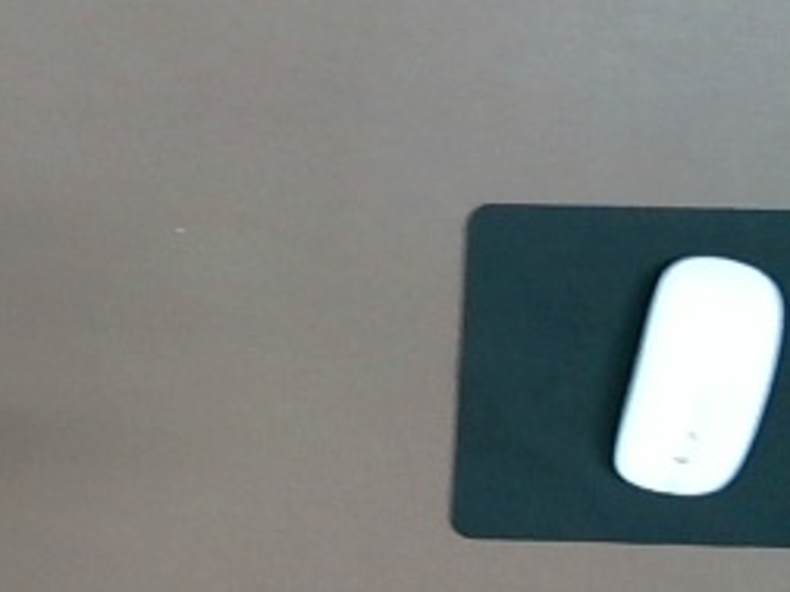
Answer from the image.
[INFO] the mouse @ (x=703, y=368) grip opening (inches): 2.4
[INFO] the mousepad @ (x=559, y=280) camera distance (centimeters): 56.1
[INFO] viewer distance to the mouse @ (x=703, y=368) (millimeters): 550
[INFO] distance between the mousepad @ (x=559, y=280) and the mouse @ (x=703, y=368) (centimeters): 7.5
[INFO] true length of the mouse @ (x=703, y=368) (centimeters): 11.1
